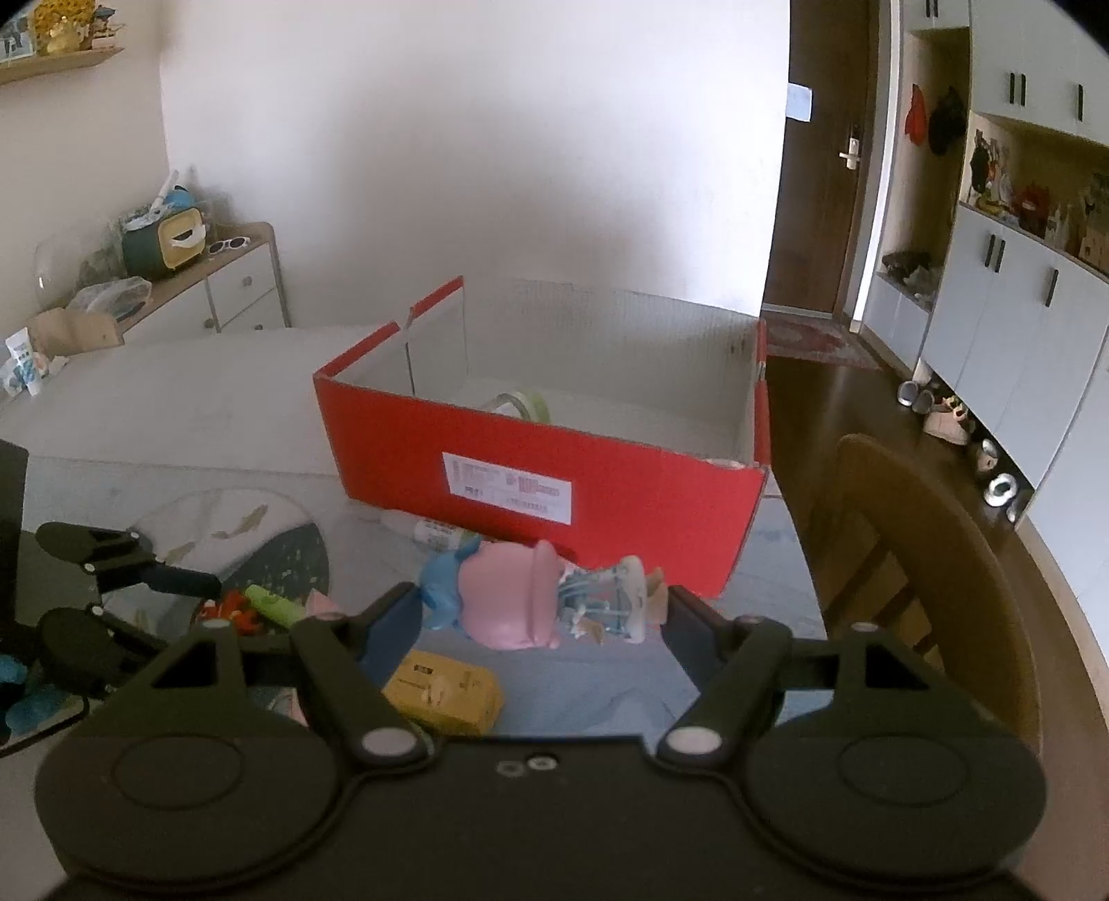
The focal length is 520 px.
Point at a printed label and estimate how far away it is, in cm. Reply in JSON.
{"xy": [486, 483], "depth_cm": 29.3}
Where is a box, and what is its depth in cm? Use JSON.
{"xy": [652, 461], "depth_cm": 23.9}
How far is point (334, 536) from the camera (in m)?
0.334
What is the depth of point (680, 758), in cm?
5.8
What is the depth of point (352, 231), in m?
1.111
